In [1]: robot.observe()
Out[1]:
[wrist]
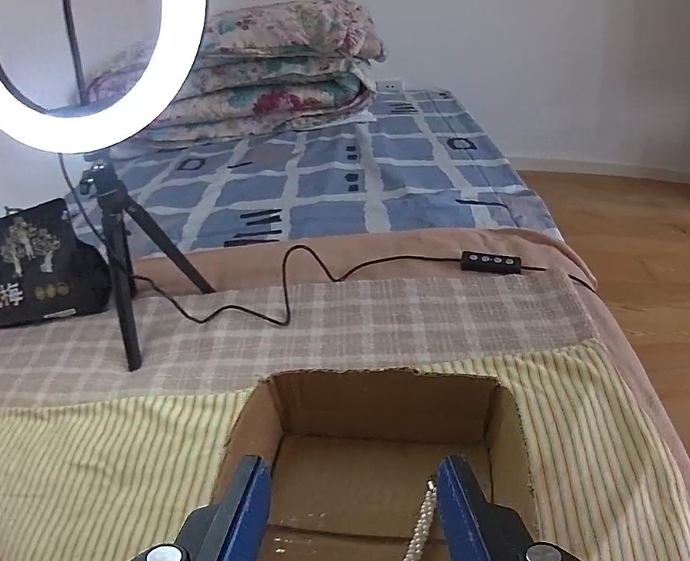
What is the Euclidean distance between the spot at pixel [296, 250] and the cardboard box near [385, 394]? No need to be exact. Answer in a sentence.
The real-world distance between the spot at pixel [296, 250] and the cardboard box near [385, 394] is approximately 306 millimetres.

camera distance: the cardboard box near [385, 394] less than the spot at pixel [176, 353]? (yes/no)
Yes.

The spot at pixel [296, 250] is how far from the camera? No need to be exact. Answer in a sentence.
The distance from the camera to the spot at pixel [296, 250] is 578 millimetres.

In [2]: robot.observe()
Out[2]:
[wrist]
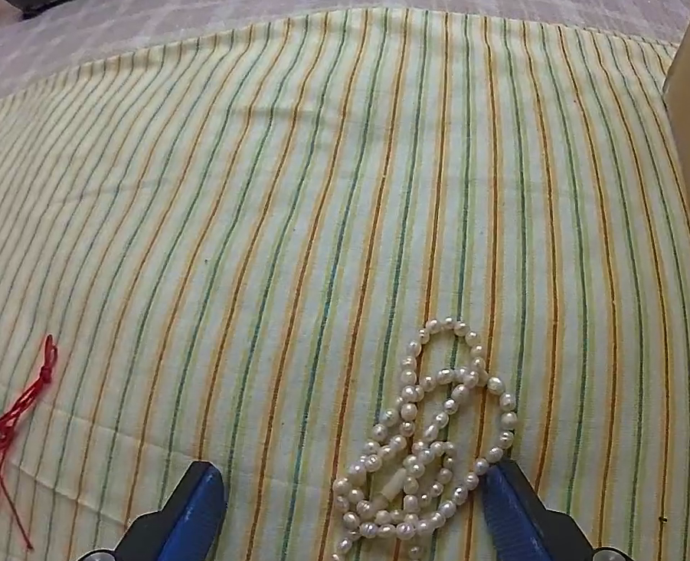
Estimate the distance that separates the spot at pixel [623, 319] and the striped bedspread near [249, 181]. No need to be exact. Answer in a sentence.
A straight line from the spot at pixel [623, 319] to the striped bedspread near [249, 181] would be 129 millimetres long.

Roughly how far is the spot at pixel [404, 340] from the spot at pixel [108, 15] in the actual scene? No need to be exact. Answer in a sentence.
A string stretched from the spot at pixel [404, 340] to the spot at pixel [108, 15] would measure 310 millimetres.

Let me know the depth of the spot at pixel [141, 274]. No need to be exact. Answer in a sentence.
The spot at pixel [141, 274] appears at a camera distance of 147 millimetres.

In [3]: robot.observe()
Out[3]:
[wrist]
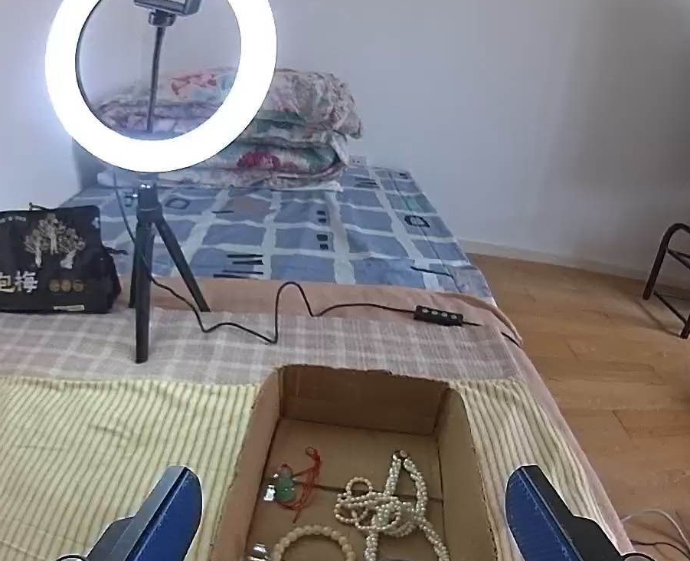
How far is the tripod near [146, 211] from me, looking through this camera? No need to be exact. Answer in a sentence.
From the viewpoint of this photo, the tripod near [146, 211] is 508 millimetres away.

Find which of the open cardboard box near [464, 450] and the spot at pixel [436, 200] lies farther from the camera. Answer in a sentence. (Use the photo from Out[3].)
Between the open cardboard box near [464, 450] and the spot at pixel [436, 200], the more distant from the lens is the spot at pixel [436, 200].

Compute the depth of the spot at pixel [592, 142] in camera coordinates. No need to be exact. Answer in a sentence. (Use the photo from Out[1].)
The estimated depth of the spot at pixel [592, 142] from the camera is 1539 millimetres.

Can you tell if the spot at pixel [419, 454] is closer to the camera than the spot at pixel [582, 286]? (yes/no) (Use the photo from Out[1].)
Yes.

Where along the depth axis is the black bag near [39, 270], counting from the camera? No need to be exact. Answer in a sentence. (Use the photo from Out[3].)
The black bag near [39, 270] is at a depth of 549 millimetres.

